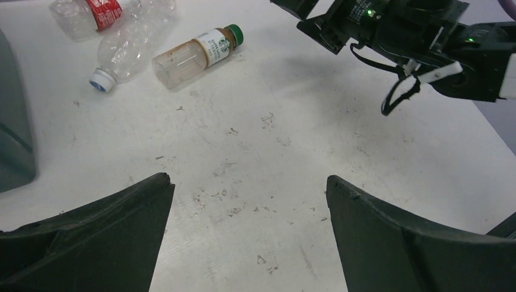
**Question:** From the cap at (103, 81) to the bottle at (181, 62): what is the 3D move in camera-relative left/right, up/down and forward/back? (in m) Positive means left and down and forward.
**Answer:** -0.112, -0.037, 0.026

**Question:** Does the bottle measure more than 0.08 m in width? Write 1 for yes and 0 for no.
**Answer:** 0

